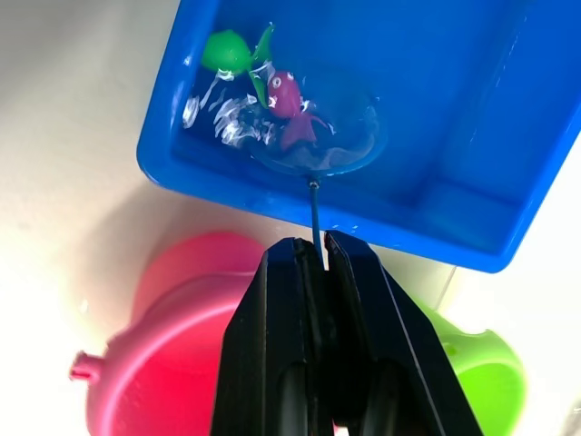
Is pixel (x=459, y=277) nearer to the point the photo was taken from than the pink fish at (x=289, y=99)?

No

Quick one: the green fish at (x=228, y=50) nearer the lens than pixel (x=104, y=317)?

Yes

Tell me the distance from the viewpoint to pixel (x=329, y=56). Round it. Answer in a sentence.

The picture puts pixel (x=329, y=56) at a depth of 19 centimeters.

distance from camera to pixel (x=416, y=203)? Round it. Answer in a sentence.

From the lens, pixel (x=416, y=203) is about 25 centimeters away.

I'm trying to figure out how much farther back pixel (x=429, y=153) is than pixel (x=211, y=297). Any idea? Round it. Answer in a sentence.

From the camera, pixel (x=429, y=153) is more distant than pixel (x=211, y=297) by 11 centimeters.

